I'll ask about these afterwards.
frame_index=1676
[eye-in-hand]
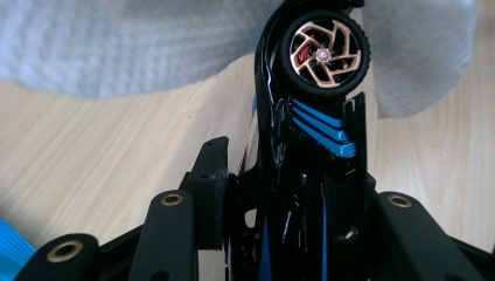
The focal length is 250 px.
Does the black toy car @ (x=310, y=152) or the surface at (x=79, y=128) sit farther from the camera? the surface at (x=79, y=128)
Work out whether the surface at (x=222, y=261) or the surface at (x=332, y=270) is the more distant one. the surface at (x=222, y=261)
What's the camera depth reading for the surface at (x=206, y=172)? 7.7 centimeters
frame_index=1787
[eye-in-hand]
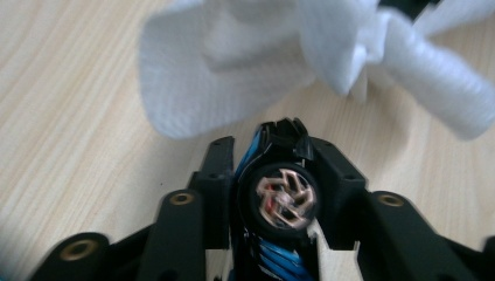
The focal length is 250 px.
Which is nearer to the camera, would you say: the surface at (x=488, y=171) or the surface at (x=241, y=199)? the surface at (x=241, y=199)
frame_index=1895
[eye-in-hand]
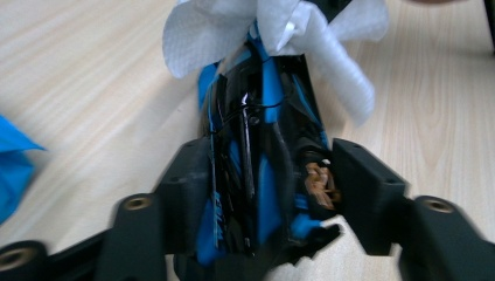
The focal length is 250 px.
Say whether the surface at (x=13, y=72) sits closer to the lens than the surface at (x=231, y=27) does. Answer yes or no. no
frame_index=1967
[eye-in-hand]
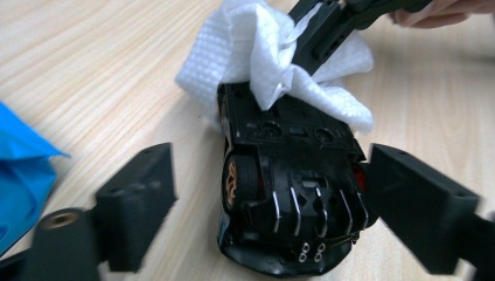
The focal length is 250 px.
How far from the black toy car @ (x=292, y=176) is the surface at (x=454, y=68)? 24.9 centimeters
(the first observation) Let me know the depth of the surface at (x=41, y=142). 22.6 centimeters
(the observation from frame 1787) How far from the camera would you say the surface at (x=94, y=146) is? 14.6 centimeters
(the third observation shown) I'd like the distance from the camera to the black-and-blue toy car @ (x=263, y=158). 8.4 centimeters
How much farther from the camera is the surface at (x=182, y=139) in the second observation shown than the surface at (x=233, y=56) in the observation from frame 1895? 3.4 centimeters
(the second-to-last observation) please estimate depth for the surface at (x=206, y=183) 8.3 centimeters
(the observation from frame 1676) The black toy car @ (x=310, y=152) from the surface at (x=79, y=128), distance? 23.1 centimeters
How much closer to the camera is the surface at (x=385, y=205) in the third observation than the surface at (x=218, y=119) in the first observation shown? 13.9 centimeters
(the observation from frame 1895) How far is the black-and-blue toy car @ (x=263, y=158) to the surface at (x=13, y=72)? 17.8 centimeters
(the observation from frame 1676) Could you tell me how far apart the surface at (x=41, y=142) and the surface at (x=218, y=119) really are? 16.4 centimeters
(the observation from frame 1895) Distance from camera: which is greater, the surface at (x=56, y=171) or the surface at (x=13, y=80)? the surface at (x=13, y=80)
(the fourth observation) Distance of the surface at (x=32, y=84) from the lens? 15.7 centimeters
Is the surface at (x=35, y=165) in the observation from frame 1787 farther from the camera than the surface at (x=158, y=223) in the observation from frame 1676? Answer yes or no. yes
